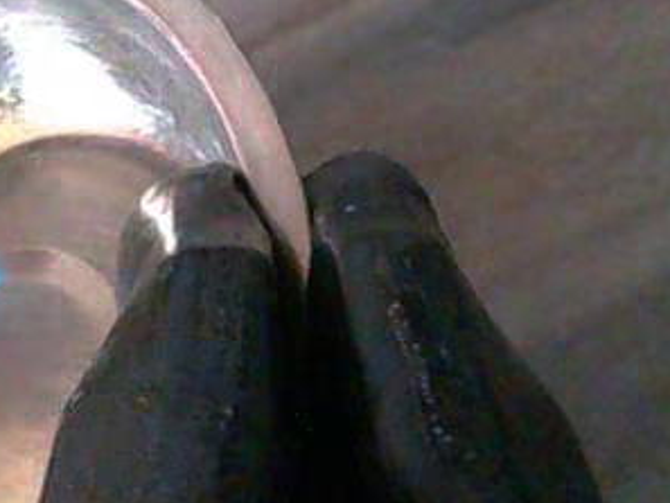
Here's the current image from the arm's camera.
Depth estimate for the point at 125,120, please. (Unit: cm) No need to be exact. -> 15
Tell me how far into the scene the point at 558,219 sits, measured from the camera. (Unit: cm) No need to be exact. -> 13
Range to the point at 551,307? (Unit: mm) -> 125
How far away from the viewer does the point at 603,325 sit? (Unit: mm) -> 121
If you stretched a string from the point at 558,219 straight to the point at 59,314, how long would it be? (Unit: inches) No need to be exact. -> 3
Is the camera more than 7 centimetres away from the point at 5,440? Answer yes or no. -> Yes
